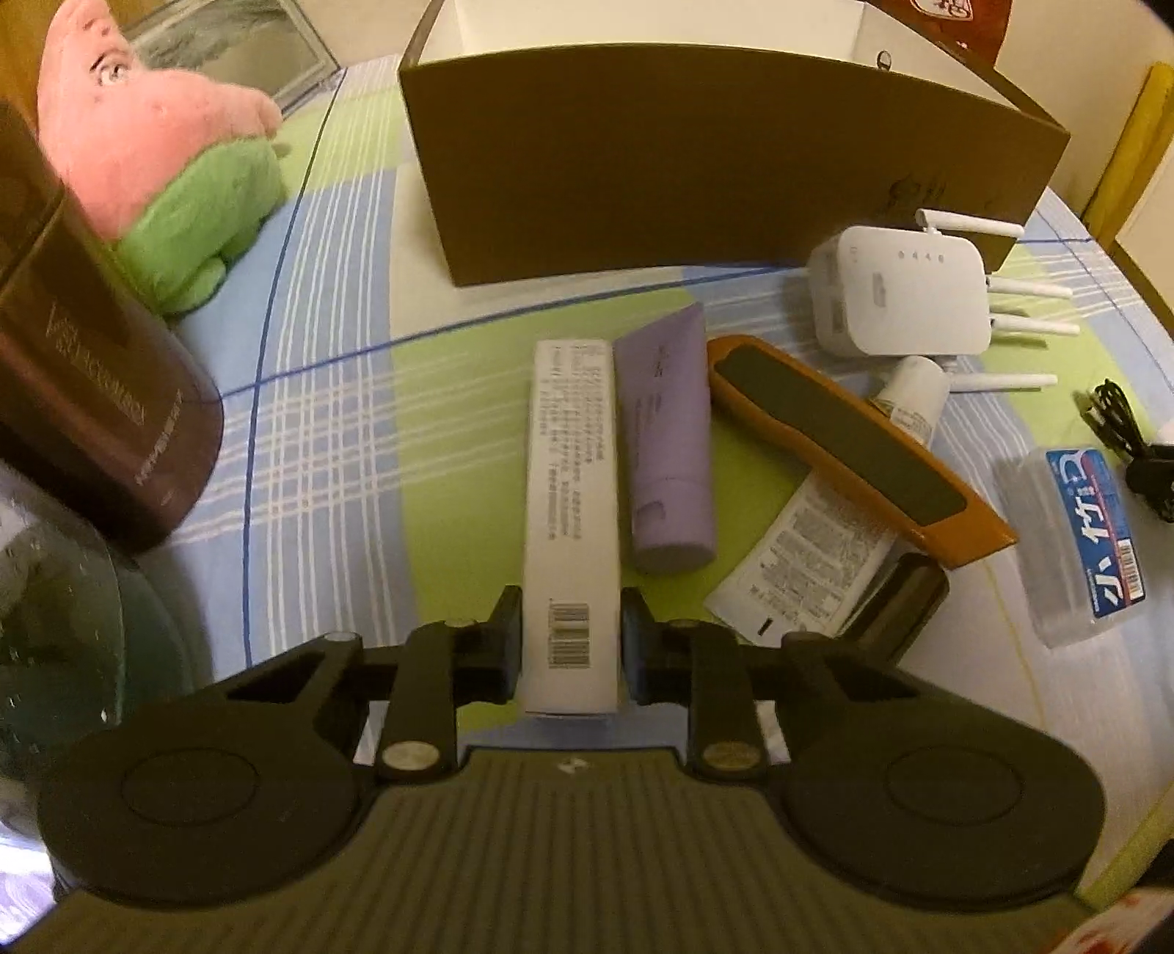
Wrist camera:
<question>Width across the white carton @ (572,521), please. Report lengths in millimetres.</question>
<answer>25 millimetres</answer>
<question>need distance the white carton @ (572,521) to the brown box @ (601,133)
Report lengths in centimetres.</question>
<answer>15.1 centimetres</answer>
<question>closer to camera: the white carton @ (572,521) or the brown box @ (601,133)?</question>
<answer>the white carton</answer>
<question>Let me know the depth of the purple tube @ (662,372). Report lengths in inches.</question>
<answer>8.0 inches</answer>
